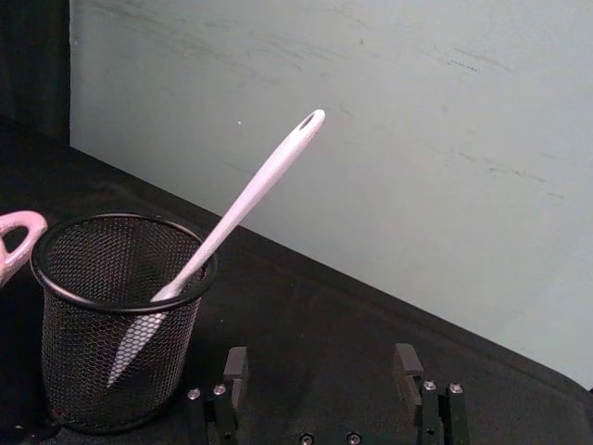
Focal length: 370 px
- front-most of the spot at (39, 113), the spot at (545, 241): spot at (545, 241)
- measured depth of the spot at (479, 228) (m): 0.67
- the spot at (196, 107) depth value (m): 0.75
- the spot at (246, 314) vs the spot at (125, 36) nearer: spot at (246, 314)
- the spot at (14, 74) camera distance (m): 0.75
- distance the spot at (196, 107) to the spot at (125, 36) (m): 0.21
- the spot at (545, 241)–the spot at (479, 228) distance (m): 0.11
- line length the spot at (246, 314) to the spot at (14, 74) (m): 0.78
